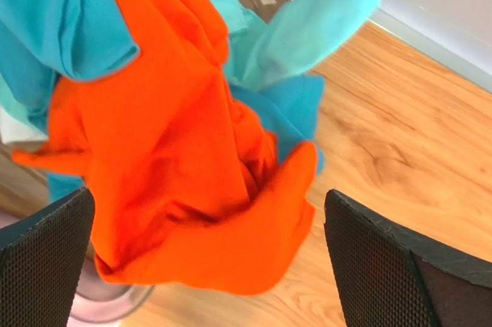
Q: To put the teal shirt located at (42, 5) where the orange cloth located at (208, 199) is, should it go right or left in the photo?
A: right
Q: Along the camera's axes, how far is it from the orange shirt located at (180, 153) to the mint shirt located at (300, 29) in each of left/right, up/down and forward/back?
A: 10.4 centimeters to the right, 11.4 centimeters up, 9.3 centimeters forward
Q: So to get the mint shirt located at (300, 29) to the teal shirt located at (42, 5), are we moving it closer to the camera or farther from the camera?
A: closer
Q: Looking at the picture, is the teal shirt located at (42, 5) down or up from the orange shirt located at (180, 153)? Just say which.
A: up
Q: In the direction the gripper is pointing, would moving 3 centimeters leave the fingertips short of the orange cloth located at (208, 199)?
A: yep
